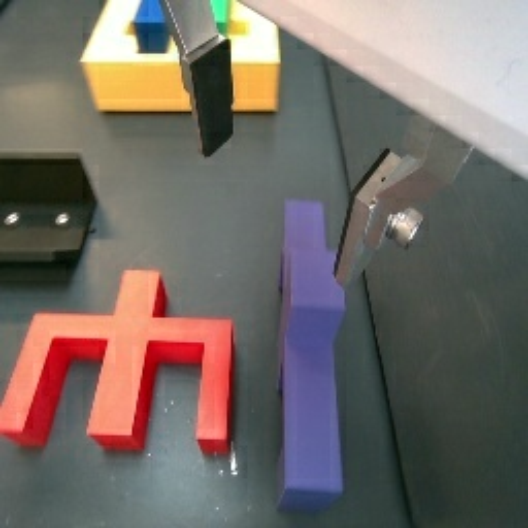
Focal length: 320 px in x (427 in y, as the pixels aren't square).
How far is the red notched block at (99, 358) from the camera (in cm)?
23.8
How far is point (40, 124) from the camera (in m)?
0.40
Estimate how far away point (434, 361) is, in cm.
23.0
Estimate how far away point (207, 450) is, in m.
0.23
